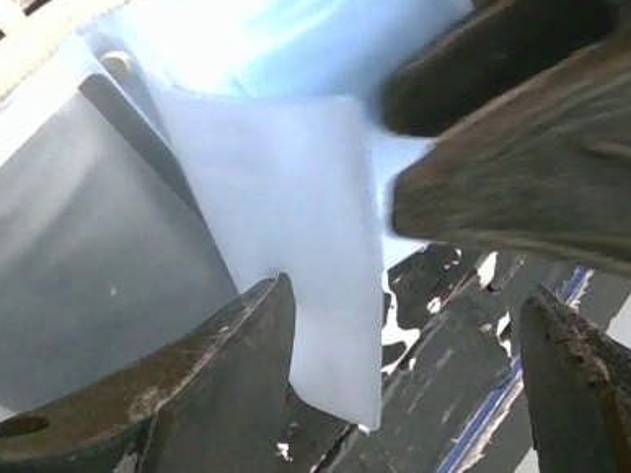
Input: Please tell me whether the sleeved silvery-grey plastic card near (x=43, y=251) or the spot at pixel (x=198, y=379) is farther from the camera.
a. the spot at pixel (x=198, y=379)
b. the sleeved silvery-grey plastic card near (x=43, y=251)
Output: b
